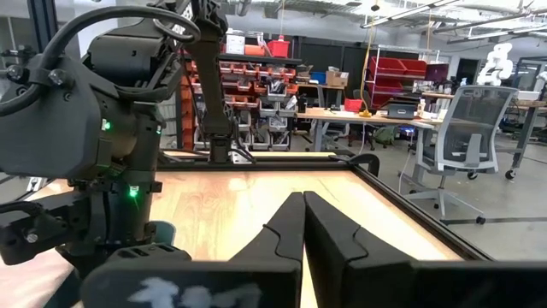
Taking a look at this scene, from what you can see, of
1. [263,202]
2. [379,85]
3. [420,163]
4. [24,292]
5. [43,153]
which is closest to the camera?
[43,153]

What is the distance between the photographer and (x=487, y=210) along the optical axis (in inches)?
95.24

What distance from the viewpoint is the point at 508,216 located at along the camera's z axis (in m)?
2.336

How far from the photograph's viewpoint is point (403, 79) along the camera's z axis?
3.581 metres

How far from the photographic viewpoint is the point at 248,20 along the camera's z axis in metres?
4.483

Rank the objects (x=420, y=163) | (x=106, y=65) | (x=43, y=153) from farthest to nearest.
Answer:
(x=420, y=163)
(x=106, y=65)
(x=43, y=153)

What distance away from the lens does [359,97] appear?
3.587 meters

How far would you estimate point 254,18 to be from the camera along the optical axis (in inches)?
176.54

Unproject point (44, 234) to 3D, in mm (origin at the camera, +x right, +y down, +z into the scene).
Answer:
(-164, 57, 195)

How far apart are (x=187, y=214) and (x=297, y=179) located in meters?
0.292

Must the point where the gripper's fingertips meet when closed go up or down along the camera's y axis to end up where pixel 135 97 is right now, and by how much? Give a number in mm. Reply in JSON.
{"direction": "up", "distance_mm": 62}

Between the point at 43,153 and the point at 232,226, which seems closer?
the point at 43,153

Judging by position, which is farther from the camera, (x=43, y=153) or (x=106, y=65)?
(x=106, y=65)

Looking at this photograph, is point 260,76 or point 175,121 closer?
point 260,76

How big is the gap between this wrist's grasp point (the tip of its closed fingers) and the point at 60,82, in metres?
0.164

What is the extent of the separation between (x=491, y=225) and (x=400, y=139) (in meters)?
2.322

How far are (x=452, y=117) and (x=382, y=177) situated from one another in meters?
1.034

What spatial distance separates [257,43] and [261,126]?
64.6 cm

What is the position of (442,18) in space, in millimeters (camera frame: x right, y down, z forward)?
(2797, -2270, 4546)

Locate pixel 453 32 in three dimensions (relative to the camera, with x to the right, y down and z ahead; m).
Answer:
(3.045, -2.085, 4.640)

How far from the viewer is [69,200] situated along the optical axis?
21.4 centimetres

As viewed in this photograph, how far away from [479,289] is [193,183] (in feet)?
2.022

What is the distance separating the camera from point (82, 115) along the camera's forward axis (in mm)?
169

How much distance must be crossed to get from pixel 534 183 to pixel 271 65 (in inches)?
136.11

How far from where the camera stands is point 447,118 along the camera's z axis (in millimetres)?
2038

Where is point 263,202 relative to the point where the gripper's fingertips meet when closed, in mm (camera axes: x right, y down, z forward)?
(-32, 76, 440)

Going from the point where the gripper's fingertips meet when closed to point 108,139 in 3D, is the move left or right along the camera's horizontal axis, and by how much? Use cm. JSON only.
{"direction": "left", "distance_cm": 12.6}
